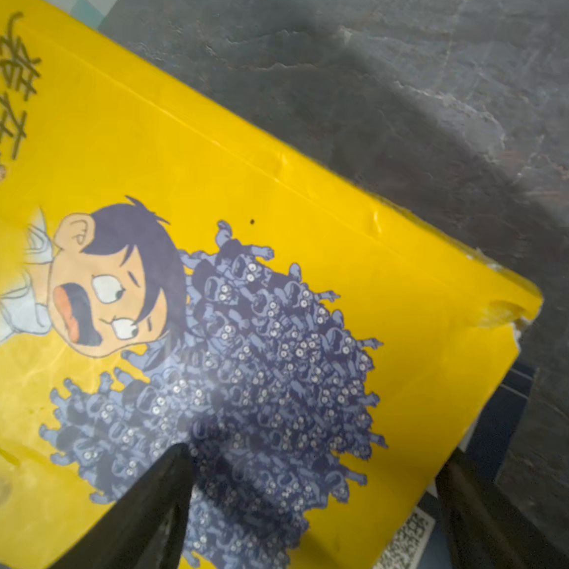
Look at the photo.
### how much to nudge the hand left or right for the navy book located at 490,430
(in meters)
Looks like 0.055 m to the right.

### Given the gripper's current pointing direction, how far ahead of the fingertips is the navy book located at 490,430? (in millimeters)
12 mm along the approach axis.

